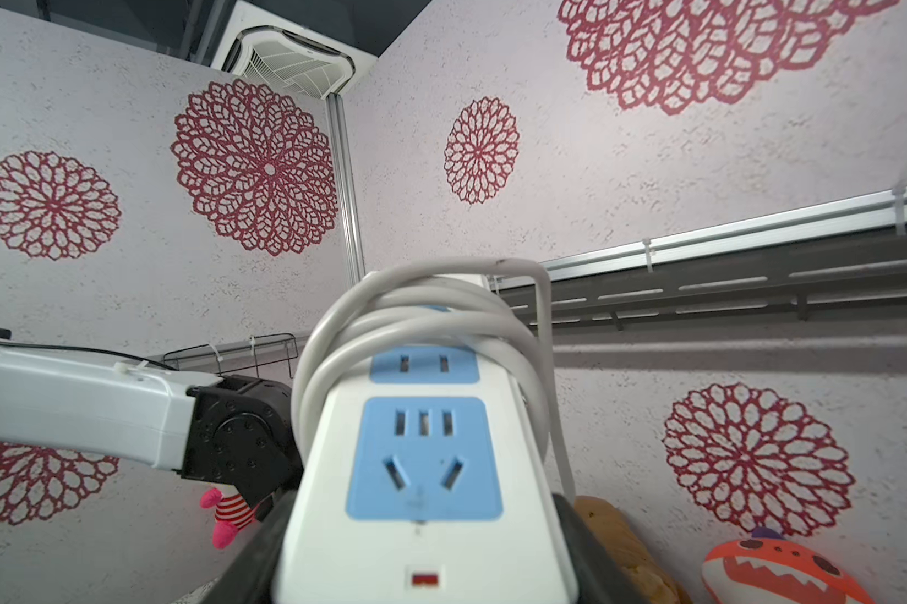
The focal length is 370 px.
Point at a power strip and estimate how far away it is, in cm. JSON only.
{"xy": [426, 552], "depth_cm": 6.9}
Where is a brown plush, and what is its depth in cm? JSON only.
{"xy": [606, 522], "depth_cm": 46.8}
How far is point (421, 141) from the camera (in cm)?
78.5
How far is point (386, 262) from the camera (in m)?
0.919
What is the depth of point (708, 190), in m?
0.440
